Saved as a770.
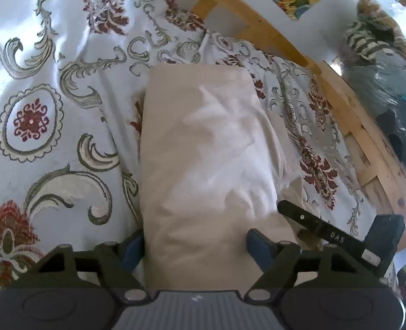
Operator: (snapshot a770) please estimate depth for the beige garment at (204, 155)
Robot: 0.163 m
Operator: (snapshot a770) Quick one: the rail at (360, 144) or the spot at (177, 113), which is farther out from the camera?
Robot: the rail at (360, 144)
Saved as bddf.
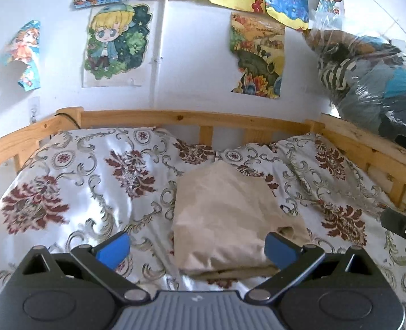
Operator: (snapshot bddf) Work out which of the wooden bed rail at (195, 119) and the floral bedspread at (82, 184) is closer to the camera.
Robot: the floral bedspread
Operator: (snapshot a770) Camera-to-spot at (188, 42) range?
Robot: 0.426 m
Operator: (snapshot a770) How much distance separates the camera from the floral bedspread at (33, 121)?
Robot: 0.131 m
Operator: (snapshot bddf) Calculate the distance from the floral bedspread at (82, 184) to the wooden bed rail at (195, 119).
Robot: 0.482 m
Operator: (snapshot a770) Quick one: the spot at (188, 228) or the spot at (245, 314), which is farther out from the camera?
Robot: the spot at (188, 228)
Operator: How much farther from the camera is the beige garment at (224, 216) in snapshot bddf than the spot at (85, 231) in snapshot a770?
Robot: 0.275 m
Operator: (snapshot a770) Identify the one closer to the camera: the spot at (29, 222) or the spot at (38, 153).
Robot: the spot at (29, 222)
